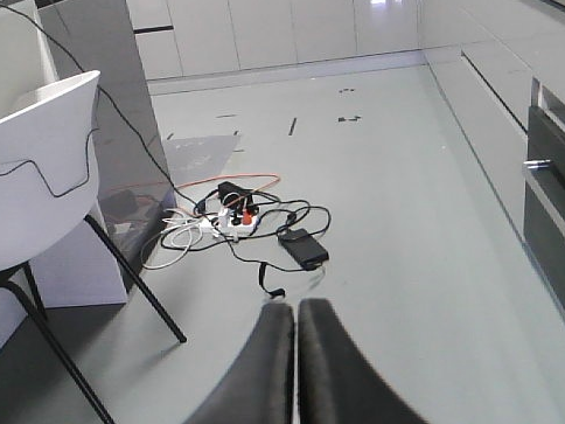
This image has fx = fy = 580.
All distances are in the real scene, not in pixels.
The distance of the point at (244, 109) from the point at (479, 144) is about 161 cm.
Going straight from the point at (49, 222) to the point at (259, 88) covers 279 cm.
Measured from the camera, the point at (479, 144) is 225 cm away.
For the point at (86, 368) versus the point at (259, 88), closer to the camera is the point at (86, 368).
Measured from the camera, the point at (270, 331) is 10 cm away.
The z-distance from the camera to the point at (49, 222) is 118 cm.
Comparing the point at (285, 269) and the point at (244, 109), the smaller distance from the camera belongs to the point at (285, 269).
